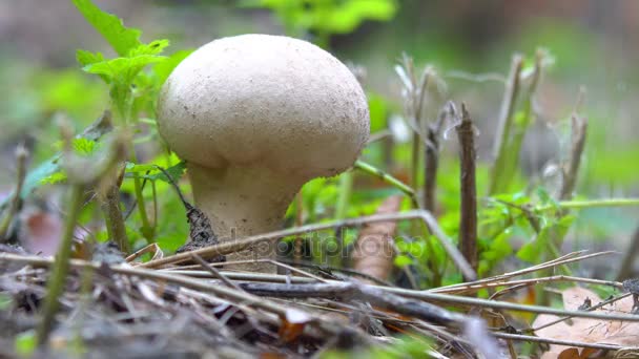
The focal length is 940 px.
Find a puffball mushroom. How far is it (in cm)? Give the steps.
Position in the image: (261, 129)
Edge pixels: (210, 219), (309, 43)
Size in the image = sqrt((309 - 210)^2 + (219 - 43)^2) = 202 px
Actual size: about 7.4 cm
Distance = focal length * actual size / size in the image = 940 * 7.4 / 202 = 34.4 cm
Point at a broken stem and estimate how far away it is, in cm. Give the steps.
Position in the image: (468, 190)
Edge pixels: (461, 104), (474, 268)
Size in the image = sqrt((474 - 461)^2 + (268 - 104)^2) = 165 px
Actual size: about 6.8 cm
Distance = focal length * actual size / size in the image = 940 * 6.8 / 165 = 38.7 cm
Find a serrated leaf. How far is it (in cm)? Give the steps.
Position in the image: (123, 67)
Edge pixels: (83, 69), (165, 58)
Size in the image = sqrt((165 - 83)^2 + (69 - 58)^2) = 83 px
Actual size: about 3.1 cm
Distance = focal length * actual size / size in the image = 940 * 3.1 / 83 = 35.1 cm
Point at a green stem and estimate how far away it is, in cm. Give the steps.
Position in the image: (59, 267)
Edge pixels: (40, 344), (80, 185)
Size in the image = sqrt((80 - 40)^2 + (344 - 185)^2) = 164 px
Actual size: about 4.6 cm
Distance = focal length * actual size / size in the image = 940 * 4.6 / 164 = 26.4 cm
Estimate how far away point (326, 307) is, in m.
0.332
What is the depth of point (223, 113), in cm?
33.4
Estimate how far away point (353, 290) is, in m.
0.299
